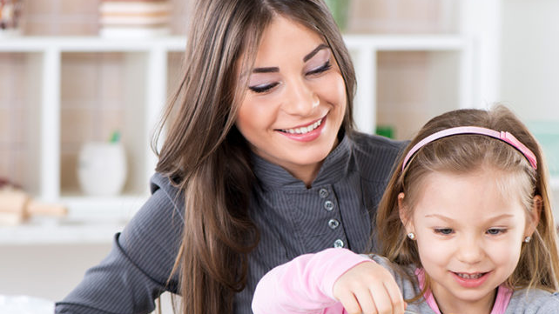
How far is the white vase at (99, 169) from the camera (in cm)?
415.4
